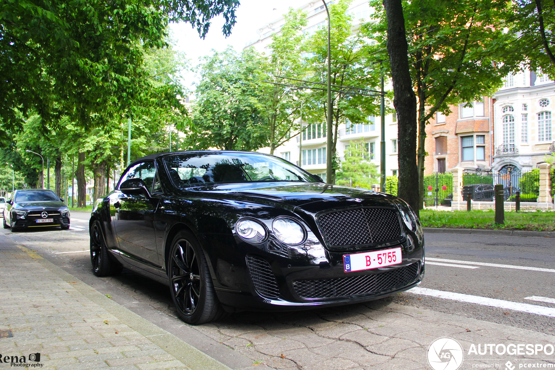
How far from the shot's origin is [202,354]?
2.79m

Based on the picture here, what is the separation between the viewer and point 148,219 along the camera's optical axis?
14.3 feet

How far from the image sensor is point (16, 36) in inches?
415

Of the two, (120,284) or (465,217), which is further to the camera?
(465,217)

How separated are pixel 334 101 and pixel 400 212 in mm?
21932

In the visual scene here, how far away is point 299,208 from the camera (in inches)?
128

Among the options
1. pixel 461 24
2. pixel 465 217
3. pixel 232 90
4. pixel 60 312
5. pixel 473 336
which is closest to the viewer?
pixel 473 336

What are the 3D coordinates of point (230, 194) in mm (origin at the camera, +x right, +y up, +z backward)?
(-395, -79, -3691)

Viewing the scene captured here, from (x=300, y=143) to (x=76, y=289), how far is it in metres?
34.2

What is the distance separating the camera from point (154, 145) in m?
40.4

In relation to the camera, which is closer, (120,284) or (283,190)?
(283,190)

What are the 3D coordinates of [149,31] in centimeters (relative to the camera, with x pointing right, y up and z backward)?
(-307, 368, -1041)

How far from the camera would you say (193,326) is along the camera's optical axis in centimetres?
360

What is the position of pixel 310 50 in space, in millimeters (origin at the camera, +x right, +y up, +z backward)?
(1954, 8020, -25924)

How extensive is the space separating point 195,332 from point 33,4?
6378 millimetres

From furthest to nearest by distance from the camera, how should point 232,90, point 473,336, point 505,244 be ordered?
point 232,90, point 505,244, point 473,336

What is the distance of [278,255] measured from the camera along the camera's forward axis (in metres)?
3.06

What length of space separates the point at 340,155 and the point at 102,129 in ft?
134

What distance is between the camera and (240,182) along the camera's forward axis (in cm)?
441

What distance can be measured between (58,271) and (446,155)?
39.3 meters

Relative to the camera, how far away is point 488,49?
14.9 m

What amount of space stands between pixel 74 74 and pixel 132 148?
24782 millimetres

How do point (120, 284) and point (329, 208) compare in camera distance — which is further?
point (120, 284)
